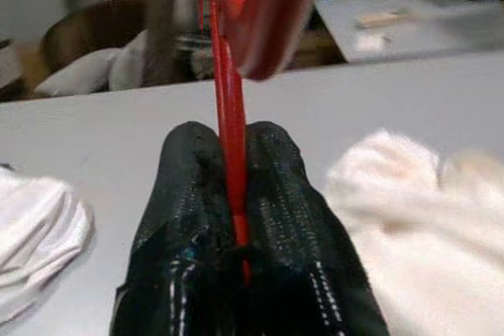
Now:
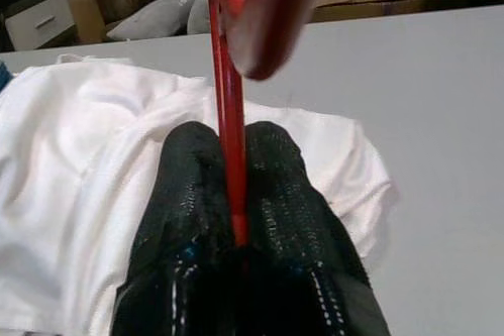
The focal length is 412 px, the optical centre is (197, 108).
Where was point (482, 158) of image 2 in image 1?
hidden
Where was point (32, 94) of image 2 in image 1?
out of view
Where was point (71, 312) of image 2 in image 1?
out of view
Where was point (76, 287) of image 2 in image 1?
out of view
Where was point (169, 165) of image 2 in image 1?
on the gripper
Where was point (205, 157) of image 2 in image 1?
on the gripper
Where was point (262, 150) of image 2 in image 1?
on the gripper
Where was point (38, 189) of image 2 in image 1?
out of view
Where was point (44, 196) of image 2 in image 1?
out of view
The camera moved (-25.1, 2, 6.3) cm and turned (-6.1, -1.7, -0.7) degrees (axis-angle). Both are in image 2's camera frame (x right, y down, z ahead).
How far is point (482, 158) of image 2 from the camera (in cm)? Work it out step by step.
In image 1: hidden, so can't triangulate
Depth ≈ 33.3 cm
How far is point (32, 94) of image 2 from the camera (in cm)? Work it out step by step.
In image 1: out of view, so can't triangulate
Depth ≈ 29.8 cm
